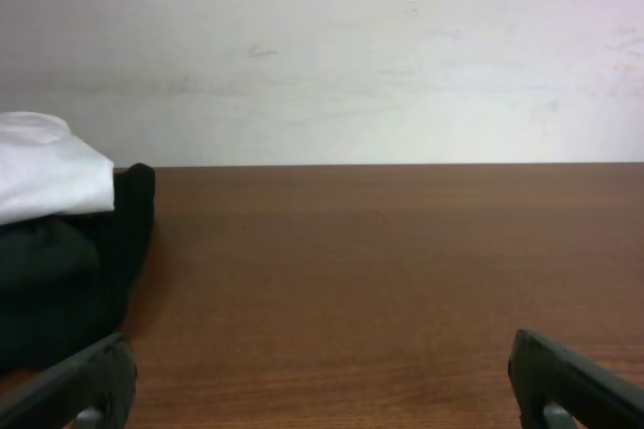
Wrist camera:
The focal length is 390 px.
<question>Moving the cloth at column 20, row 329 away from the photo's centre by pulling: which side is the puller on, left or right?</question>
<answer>left</answer>
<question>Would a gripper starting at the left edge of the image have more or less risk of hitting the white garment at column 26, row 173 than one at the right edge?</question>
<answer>more</answer>
